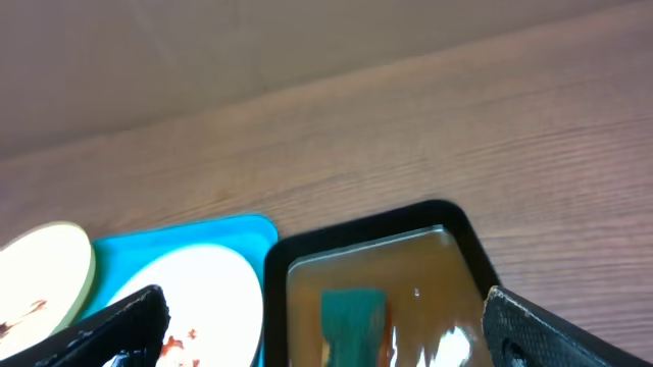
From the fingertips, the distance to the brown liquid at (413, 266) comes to 9.1 inches.
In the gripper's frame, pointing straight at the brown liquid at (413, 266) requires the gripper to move down.
